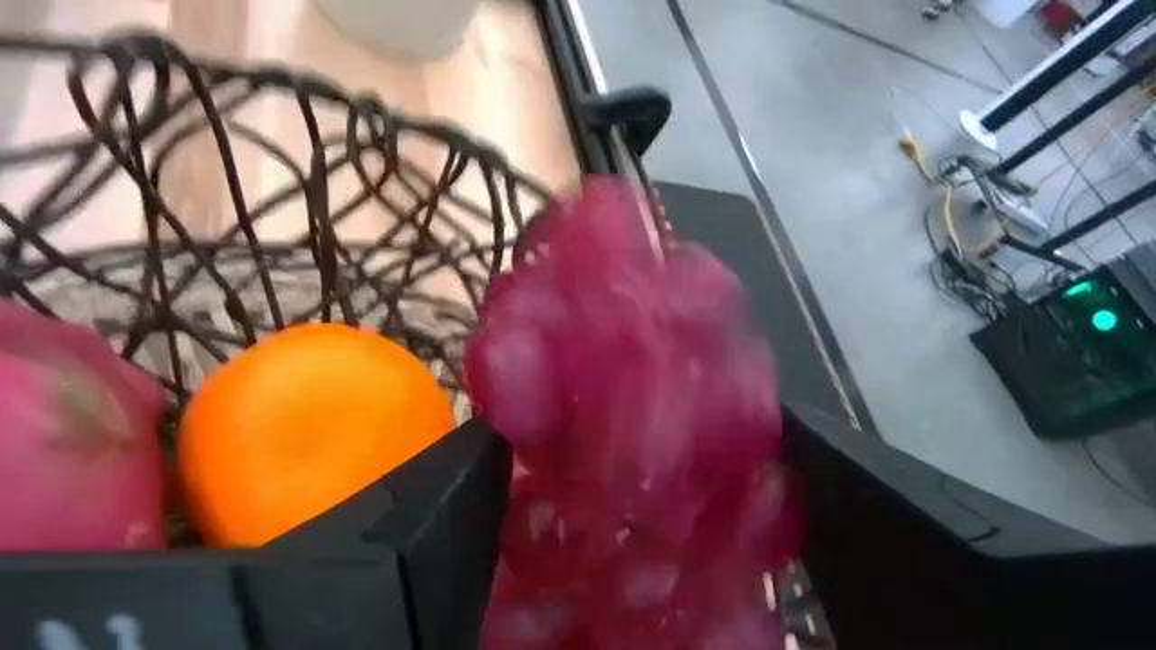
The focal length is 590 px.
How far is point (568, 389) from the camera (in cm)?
9.2
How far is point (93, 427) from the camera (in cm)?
12.1
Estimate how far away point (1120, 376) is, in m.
2.186
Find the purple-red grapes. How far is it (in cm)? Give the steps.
Position in the image: (622, 398)
Edge pixels: (490, 423), (778, 407)
Apparent size = sqrt((778 - 490)^2 + (423 - 407)^2) = 288 px
Actual size: about 4.5 cm
Distance from the camera = focal length * actual size / apparent size = 590 * 4.5 / 288 = 9.2 cm
